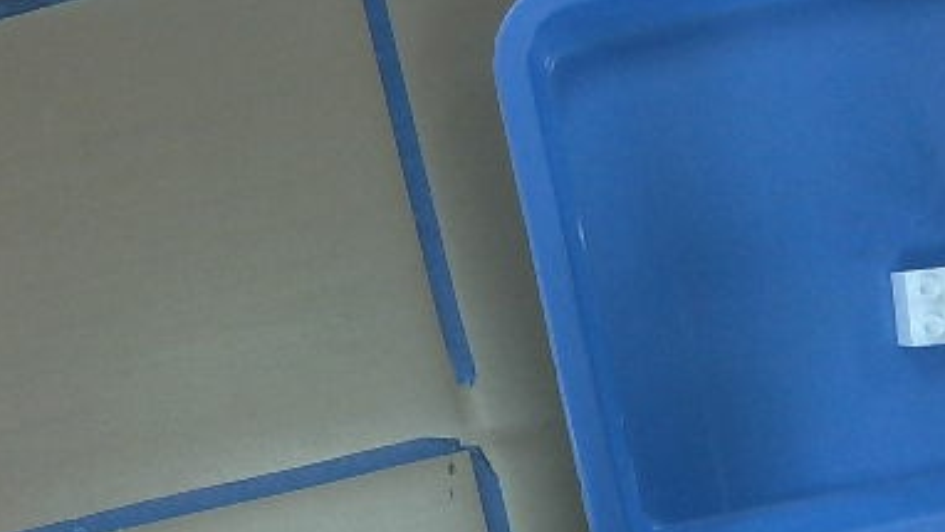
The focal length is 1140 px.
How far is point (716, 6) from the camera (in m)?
0.501
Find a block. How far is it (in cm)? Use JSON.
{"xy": [941, 308], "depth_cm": 48.0}
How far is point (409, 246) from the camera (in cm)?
51.6
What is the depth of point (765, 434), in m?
0.507
